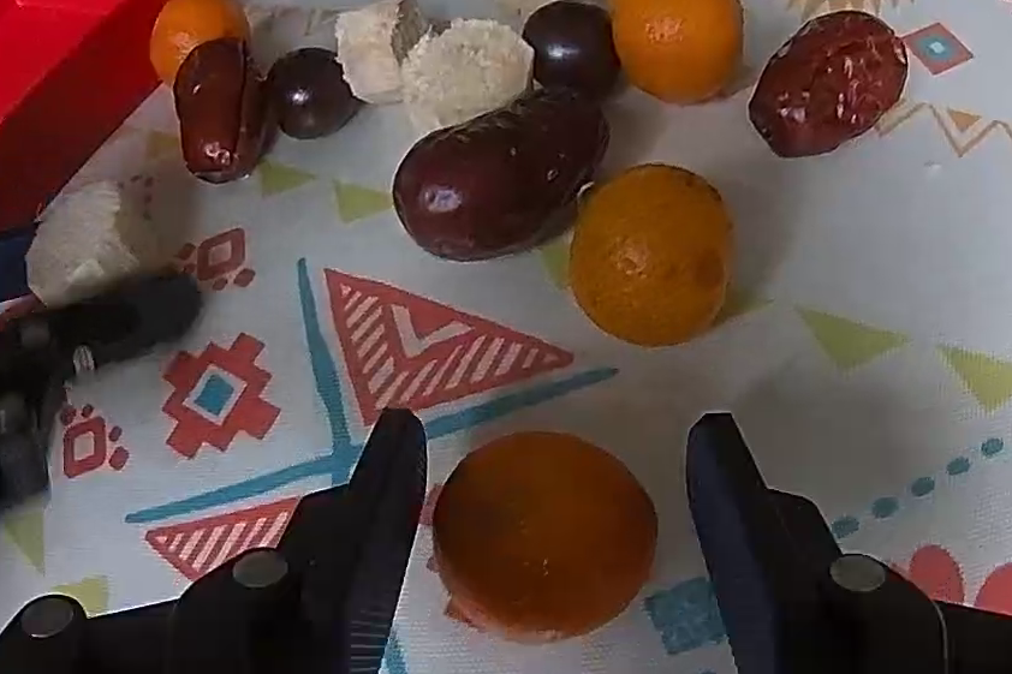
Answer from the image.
Prompt: Which way should I push the orange at <653, 236> to get it closer to the dark red date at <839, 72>: right or left, from the camera's view?
Response: right

Prompt: If I'm looking into the lens and want the orange at <653, 236> moved next to the dark red date, do I move it to my left or right?
Response: left

